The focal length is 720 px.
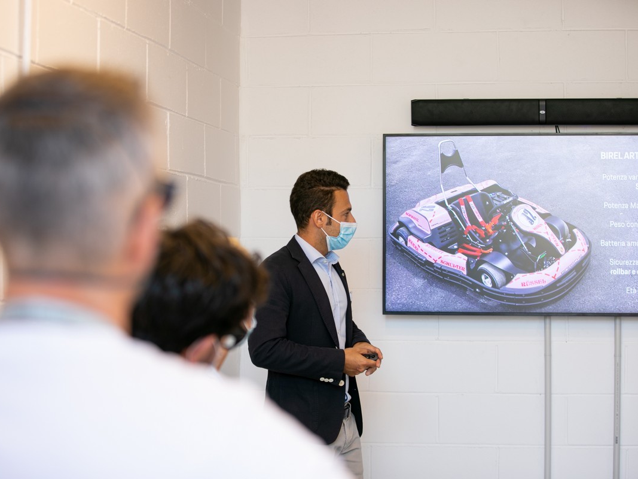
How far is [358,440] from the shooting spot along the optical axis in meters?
2.70

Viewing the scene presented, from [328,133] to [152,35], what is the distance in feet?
3.43

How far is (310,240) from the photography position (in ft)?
8.84

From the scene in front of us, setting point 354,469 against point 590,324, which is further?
point 590,324

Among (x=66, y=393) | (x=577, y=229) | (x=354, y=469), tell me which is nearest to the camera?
(x=66, y=393)

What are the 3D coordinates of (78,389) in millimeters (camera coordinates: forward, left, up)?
(493, 165, -103)

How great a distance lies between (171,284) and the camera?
961mm

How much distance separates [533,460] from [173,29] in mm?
2432

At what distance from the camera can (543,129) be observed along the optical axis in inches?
132

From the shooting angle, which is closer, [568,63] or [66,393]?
[66,393]

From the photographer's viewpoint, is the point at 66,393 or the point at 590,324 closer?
the point at 66,393

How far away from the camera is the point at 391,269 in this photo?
3282 mm

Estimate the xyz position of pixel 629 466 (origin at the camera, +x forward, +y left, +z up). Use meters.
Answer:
(3.27, -1.40, -1.03)

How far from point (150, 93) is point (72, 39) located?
19.5 inches

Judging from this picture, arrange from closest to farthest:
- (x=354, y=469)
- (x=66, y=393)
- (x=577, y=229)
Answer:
1. (x=66, y=393)
2. (x=354, y=469)
3. (x=577, y=229)

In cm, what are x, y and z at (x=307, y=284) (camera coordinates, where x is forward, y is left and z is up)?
(252, 4, -16)

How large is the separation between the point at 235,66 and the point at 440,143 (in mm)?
1022

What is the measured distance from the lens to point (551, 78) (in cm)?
336

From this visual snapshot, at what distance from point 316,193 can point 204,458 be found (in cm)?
223

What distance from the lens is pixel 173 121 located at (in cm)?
275

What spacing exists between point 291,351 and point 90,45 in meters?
1.14

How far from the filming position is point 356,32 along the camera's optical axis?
3410 millimetres

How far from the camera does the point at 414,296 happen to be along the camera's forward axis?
3.28 metres
